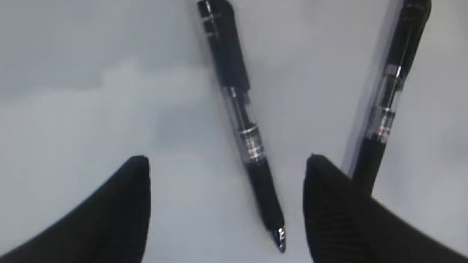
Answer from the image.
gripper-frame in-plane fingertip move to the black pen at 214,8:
Left 1 cm, then up 4 cm.
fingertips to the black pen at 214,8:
9 cm.
